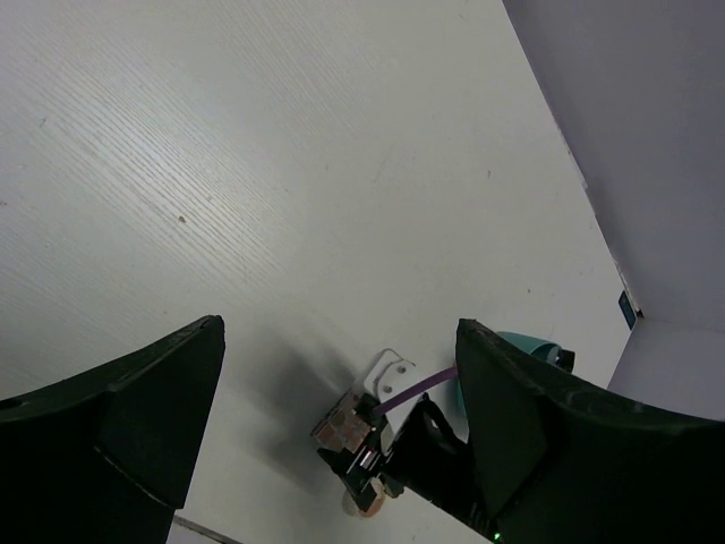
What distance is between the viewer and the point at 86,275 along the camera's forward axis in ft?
1.102

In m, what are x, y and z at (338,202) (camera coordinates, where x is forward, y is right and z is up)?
(0.464, -0.016, 0.077)

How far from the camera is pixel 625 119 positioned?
25.31 inches

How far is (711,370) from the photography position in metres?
0.862

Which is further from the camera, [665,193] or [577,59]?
[665,193]

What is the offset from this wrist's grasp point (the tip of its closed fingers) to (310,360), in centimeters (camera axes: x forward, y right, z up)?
(31.7, -4.0, -7.2)

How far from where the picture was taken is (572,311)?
0.785 m

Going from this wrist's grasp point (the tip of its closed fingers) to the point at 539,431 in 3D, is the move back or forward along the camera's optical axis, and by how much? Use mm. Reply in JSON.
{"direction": "back", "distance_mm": 68}

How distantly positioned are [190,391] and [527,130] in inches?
25.45

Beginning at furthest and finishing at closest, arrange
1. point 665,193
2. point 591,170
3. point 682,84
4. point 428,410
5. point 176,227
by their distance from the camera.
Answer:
point 591,170 > point 665,193 > point 682,84 > point 428,410 > point 176,227

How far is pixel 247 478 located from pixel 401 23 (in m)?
0.505

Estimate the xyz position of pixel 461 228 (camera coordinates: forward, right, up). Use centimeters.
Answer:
(58.2, 14.1, 6.3)

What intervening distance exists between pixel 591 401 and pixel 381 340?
44.7cm

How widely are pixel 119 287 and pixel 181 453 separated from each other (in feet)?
0.909

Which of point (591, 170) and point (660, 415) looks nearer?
point (660, 415)

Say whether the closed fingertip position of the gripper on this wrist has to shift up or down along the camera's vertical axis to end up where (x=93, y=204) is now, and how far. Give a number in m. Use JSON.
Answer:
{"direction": "up", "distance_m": 0.071}

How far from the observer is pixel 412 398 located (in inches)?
14.20

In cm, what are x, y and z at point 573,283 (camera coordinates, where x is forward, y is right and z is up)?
(77.6, 38.5, -1.3)

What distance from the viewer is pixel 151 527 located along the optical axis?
0.322 ft

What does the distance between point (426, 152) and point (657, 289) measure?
67.0 cm

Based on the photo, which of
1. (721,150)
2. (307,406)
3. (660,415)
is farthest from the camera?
(721,150)

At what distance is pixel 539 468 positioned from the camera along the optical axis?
8.2 centimetres

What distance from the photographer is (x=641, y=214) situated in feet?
2.517

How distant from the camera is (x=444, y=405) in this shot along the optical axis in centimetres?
60.1

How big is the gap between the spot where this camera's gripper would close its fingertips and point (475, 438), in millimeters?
55

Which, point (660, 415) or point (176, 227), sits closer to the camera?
point (660, 415)

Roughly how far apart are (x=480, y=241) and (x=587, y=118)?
0.279 meters
